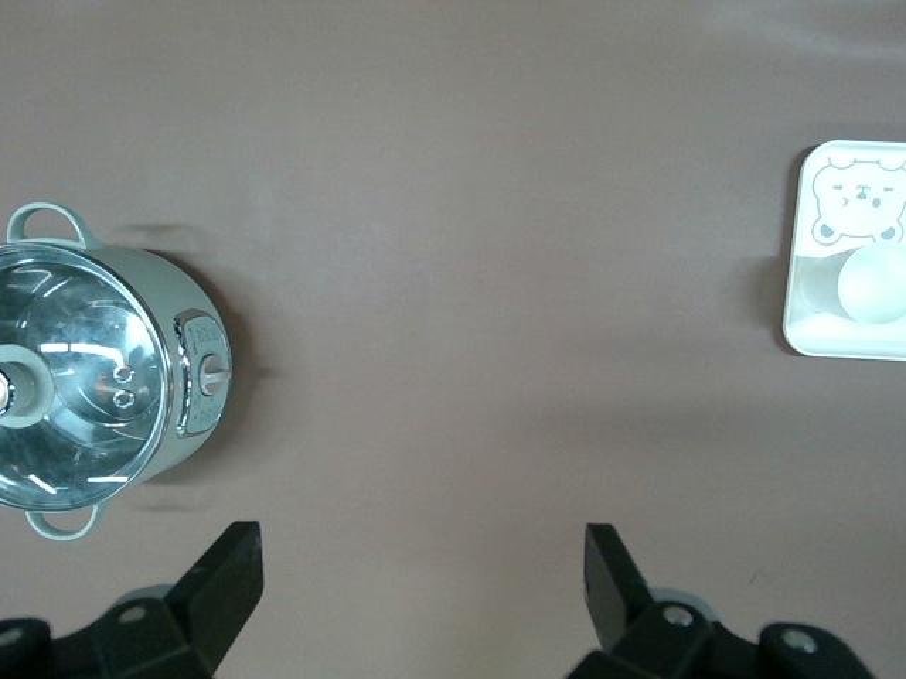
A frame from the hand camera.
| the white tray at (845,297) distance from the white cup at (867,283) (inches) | 0.8 |
